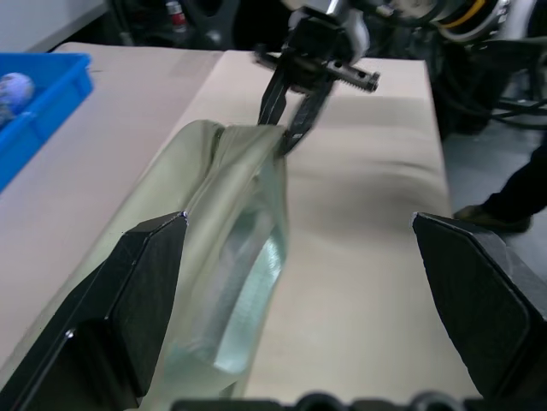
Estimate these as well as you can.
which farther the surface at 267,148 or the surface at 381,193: The surface at 381,193.
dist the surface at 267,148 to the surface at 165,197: 7.8cm.
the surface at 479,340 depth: 7.1cm.
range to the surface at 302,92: 30.6cm.
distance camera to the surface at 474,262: 7.3cm.
